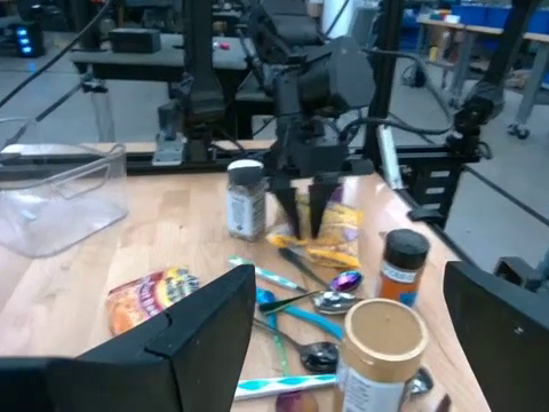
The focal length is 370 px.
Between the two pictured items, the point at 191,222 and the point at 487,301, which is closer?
the point at 487,301

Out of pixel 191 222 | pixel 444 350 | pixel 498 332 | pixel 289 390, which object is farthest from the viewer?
pixel 191 222

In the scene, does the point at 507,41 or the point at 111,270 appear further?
the point at 507,41

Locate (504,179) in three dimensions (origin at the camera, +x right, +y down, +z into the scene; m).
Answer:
(1.769, -0.207, 2.665)

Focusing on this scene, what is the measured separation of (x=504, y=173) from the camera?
2.749 meters

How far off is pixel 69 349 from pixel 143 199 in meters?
0.301

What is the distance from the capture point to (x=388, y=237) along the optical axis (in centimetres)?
37.1

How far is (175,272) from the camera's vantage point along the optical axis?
0.415m

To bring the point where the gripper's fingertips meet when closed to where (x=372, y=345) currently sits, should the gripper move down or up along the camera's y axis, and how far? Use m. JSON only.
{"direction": "down", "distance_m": 0.075}

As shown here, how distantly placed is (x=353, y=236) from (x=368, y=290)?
0.076 metres

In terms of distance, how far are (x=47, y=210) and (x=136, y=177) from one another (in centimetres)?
23.8

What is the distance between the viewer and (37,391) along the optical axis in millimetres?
38

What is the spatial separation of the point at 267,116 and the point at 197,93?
0.383 metres

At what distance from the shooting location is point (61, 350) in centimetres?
37.6

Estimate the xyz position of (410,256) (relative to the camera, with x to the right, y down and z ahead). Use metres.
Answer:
(0.132, 0.050, 0.348)

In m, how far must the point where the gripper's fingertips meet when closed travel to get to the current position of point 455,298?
0.031

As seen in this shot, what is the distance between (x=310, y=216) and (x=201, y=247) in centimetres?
15.9

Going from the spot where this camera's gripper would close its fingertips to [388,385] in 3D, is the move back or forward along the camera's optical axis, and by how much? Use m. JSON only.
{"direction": "forward", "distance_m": 0.131}

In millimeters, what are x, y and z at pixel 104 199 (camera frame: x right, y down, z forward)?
(-236, -9, 544)

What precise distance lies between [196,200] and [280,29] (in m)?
0.317

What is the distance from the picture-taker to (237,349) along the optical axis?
9.0cm

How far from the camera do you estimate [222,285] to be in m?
0.090

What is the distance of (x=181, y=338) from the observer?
0.065 m

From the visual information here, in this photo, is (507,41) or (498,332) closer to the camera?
(498,332)

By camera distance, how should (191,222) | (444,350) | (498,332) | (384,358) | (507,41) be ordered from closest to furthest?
(498,332)
(384,358)
(444,350)
(191,222)
(507,41)

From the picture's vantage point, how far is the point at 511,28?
700 millimetres

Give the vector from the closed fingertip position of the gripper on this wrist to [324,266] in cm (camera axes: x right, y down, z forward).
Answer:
(4.5, 5.9, 37.6)
